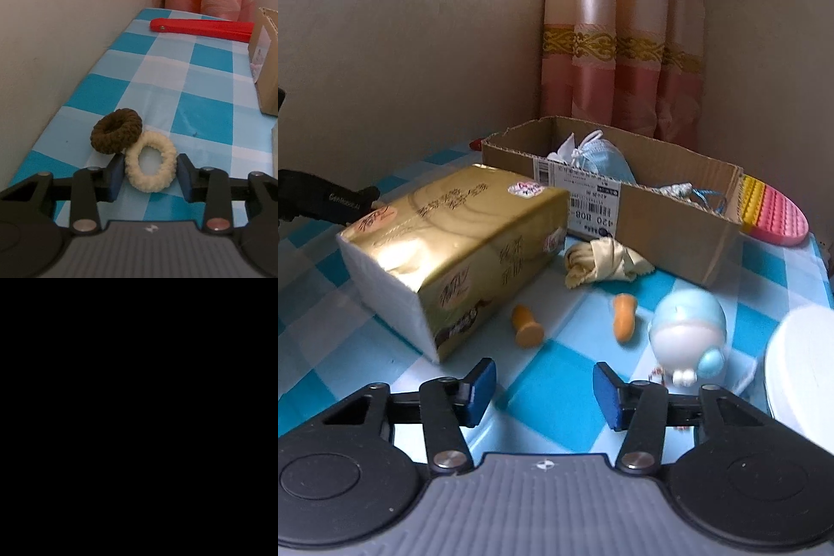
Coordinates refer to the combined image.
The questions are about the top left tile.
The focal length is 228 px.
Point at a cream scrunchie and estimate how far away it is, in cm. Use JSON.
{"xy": [149, 165], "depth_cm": 15.8}
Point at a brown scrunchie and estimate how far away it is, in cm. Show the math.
Position in the image: (115, 132)
Edge pixels: (92, 147), (140, 118)
Span in the image = √((140 - 92)² + (147 - 118)²) = 56 px
Real span ≈ 4.2 cm
Depth = focal length × real span / span in the image = 228 × 4.2 / 56 = 17.1 cm
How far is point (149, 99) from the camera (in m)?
0.225
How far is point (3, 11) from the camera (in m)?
0.115
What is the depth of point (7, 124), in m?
0.144
